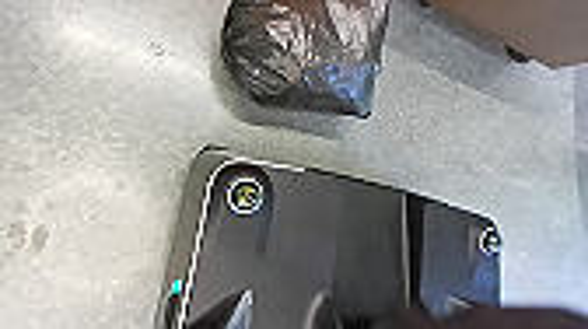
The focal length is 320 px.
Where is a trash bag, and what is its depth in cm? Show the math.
Position in the image: (306, 64)
Opposite edges: (225, 57), (379, 57)
Apparent size = 379 − 225 = 154 px
Real size ≈ 32.2 cm
Depth = focal length × real size ÷ apparent size = 320 × 32.2 ÷ 154 = 66.9 cm
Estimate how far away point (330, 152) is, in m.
0.877
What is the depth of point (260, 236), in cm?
48.6
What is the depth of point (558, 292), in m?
1.318
